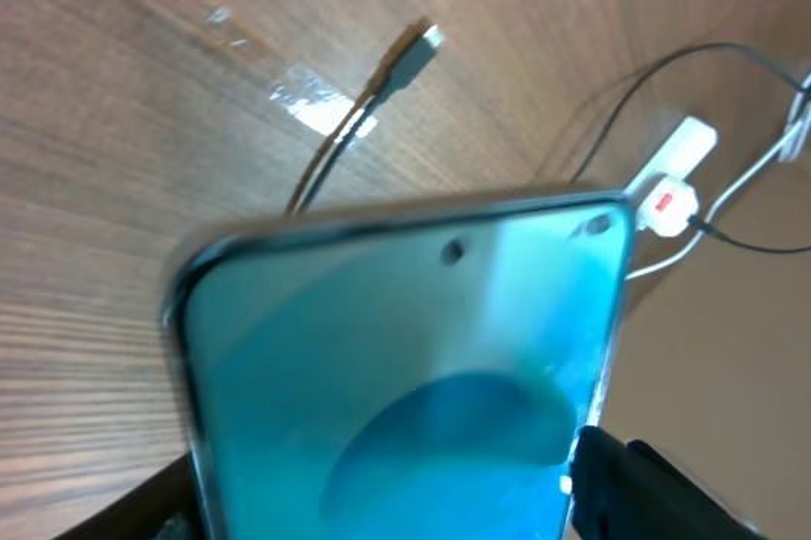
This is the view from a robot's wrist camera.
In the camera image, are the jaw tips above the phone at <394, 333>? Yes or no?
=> no
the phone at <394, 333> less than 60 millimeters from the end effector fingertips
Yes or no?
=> yes
